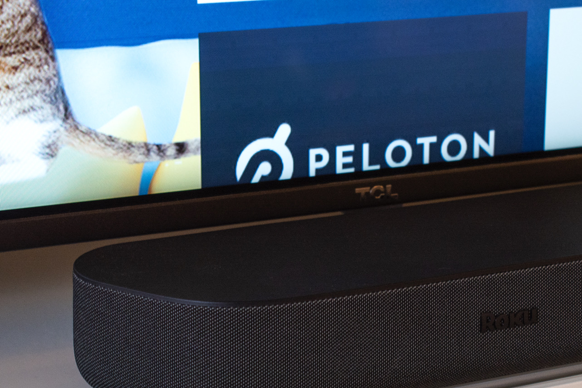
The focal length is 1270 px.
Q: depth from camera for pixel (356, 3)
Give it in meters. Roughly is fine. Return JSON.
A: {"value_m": 0.74}
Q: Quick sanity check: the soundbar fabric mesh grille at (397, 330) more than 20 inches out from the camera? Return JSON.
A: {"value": true}
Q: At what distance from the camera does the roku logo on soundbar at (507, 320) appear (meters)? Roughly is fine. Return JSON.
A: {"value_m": 0.67}
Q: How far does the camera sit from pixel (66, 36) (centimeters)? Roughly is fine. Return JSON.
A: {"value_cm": 68}
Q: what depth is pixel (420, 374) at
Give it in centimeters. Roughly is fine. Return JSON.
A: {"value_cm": 66}
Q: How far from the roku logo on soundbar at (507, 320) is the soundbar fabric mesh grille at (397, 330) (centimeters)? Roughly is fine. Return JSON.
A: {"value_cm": 6}
